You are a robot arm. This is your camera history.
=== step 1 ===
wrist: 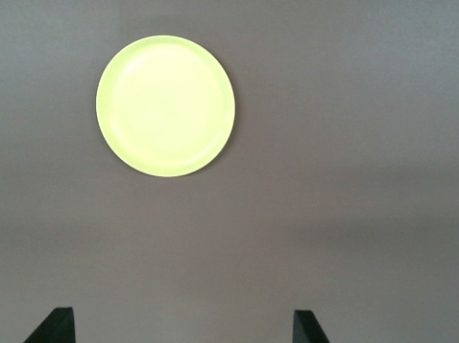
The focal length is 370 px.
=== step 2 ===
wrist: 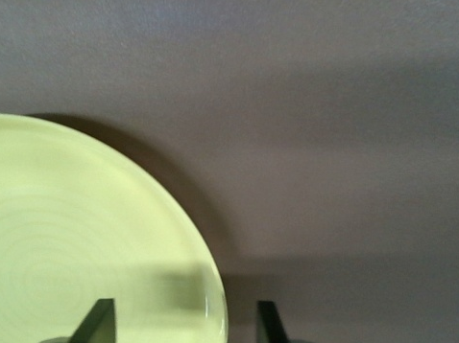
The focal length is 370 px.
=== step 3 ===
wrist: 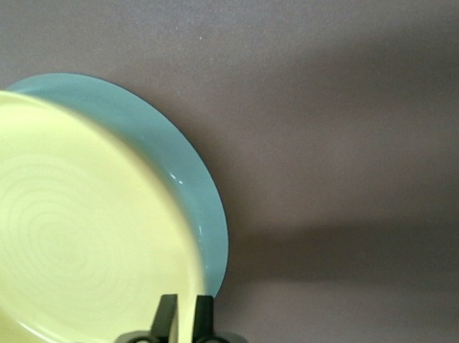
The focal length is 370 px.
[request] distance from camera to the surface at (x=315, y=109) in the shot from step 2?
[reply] I'd estimate 0.147 m.
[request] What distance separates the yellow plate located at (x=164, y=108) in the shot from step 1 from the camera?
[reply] It's about 0.502 m away.
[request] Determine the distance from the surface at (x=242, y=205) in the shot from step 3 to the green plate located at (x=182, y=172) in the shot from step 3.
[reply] It comes to 0.035 m.
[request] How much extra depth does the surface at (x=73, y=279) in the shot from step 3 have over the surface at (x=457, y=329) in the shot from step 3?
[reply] The surface at (x=73, y=279) in the shot from step 3 is 0.043 m farther back.
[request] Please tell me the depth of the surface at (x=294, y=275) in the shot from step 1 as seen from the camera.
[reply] The depth is 0.555 m.
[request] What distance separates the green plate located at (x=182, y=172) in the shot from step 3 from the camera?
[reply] About 0.190 m.
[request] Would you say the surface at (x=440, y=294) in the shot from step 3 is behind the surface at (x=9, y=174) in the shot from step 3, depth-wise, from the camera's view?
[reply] no
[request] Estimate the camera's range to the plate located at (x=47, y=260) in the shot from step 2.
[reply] Somewhere near 0.170 m.
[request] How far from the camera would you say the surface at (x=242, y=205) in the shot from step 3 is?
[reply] Looks like 0.191 m.
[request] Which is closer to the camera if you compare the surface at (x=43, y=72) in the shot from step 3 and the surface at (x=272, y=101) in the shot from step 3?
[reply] The surface at (x=272, y=101) in the shot from step 3 is nearer the lens.
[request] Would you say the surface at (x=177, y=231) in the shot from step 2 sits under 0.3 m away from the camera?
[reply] yes
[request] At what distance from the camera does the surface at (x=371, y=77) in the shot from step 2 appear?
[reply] Its depth is about 0.142 m.
